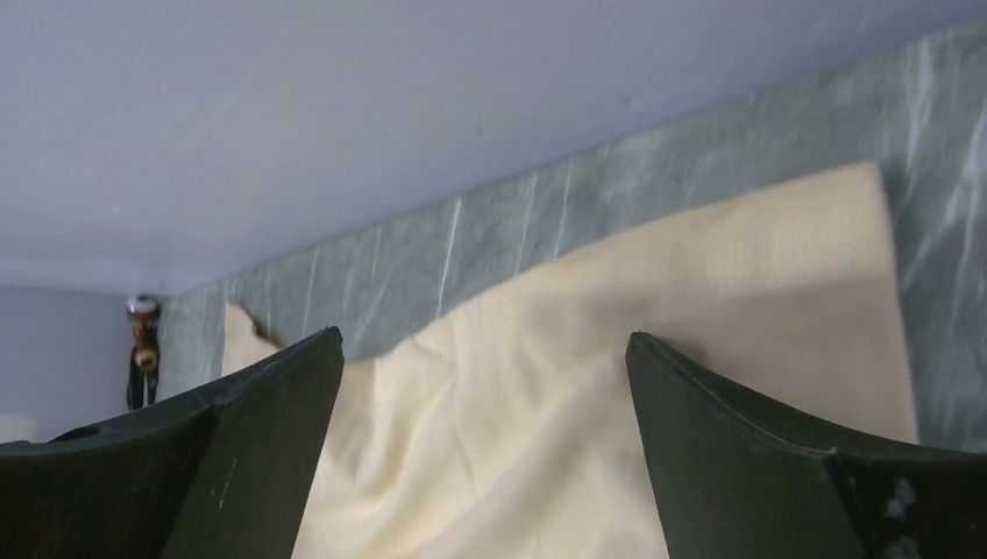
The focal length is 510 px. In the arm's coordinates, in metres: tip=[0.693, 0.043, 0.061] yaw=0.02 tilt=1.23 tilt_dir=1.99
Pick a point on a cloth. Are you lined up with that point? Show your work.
Cloth: pixel (481, 462)
Spot straight below the gripper: (557, 344)
Offset right in the picture ≈ -0.043 m
Offset up in the picture ≈ -0.044 m
Picture right, in the arm's axes = (cos(yaw), sin(yaw)) = (cos(0.02), sin(0.02)) = (1.000, 0.020)
Picture up, in the arm's axes = (-sin(yaw), cos(yaw)) = (-0.020, 1.000)
Move = offset right × picture right + offset up × picture up = -0.043 × (1.000, 0.020) + (-0.044) × (-0.020, 1.000) = (-0.042, -0.045) m
Goal = tip + move = (0.693, 0.043) + (-0.042, -0.045) = (0.651, -0.002) m
Length of the move = √((-0.042)² + (-0.045)²) = 0.062 m
Lined up (within 0.02 m)? 0.062 ≥ 0.02, so no
